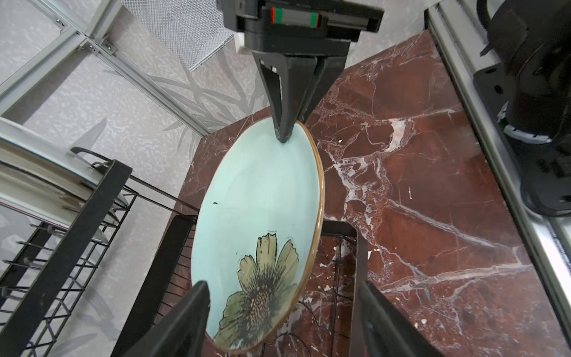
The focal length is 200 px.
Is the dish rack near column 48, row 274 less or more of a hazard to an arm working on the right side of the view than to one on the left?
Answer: less
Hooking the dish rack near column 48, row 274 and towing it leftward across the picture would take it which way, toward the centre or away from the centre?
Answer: away from the centre
